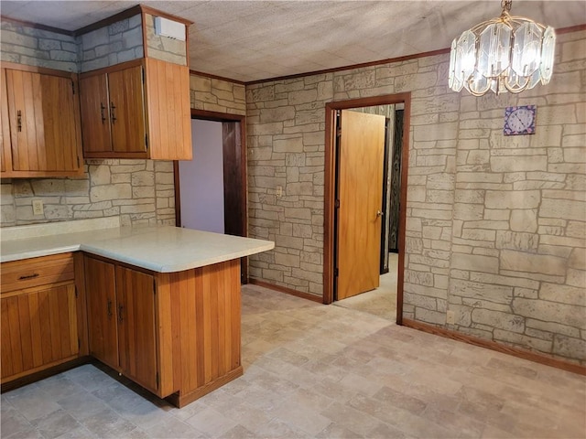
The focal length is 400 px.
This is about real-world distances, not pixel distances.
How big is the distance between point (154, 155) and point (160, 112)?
0.30 meters

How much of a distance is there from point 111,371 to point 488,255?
9.75 feet

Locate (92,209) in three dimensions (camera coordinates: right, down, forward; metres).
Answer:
(-1.67, -0.08, 3.37)

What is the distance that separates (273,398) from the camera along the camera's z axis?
2568 mm

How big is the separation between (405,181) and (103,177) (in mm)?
2621

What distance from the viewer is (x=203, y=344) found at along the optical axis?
2.58 m

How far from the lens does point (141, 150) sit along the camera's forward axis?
275cm

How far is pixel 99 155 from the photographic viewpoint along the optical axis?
3.03 meters

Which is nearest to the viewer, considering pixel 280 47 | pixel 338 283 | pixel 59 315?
pixel 59 315

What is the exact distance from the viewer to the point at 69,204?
3236 mm

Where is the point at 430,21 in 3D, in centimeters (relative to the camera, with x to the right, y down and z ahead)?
(92, -132, 269)

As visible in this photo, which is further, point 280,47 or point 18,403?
point 280,47

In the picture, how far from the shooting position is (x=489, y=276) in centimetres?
321

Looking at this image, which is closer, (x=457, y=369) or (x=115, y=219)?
(x=457, y=369)

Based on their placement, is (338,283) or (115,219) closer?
(115,219)

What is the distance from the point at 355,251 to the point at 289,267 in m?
0.78

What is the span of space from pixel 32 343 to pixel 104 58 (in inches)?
78.9

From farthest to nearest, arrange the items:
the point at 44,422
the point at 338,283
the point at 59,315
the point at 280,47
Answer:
1. the point at 338,283
2. the point at 280,47
3. the point at 59,315
4. the point at 44,422

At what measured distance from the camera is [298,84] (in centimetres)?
430

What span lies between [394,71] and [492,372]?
2.58 metres

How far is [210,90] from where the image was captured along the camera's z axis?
435 centimetres

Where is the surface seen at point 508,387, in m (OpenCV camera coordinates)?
(1.44, 1.13, 2.71)

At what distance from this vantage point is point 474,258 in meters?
3.27
